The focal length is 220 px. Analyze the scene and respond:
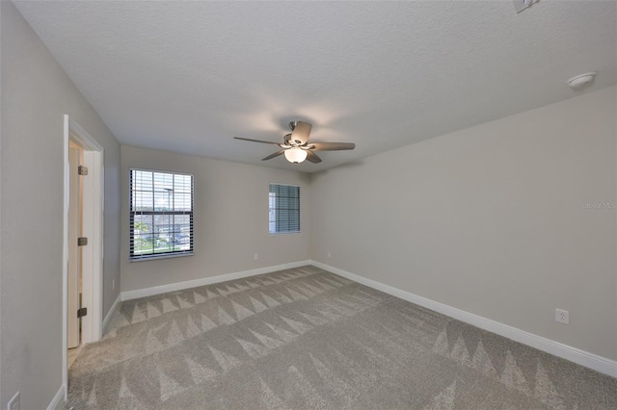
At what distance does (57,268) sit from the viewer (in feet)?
4.81

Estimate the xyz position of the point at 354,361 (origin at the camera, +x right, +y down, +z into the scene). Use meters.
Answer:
(0.42, 1.44, 2.01)

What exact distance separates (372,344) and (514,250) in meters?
1.82

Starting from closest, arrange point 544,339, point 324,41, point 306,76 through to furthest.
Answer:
point 324,41, point 306,76, point 544,339

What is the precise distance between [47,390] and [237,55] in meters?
2.42

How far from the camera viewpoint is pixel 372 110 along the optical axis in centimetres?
219

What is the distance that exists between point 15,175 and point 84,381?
5.67 ft

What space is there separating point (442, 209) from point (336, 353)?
2.24 meters

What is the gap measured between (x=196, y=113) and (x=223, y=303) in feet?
8.47

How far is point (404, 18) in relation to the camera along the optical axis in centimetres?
116

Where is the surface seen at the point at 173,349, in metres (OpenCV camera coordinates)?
(-1.34, 1.43, 2.16)

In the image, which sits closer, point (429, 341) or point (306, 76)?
point (306, 76)

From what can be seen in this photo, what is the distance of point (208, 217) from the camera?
407 cm

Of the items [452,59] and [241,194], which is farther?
[241,194]

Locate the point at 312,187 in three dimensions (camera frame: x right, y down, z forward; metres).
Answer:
(0.11, -0.44, 5.38)

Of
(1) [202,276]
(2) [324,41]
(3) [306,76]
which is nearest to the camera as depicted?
(2) [324,41]

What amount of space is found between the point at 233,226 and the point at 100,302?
2249 millimetres

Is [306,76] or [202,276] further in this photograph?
[202,276]

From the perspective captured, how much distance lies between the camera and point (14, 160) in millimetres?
1076

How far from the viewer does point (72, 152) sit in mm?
2133

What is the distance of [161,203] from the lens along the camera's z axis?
3.68 metres

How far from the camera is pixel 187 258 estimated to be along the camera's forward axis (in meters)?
3.85

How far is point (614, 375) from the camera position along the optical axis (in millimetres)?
1791
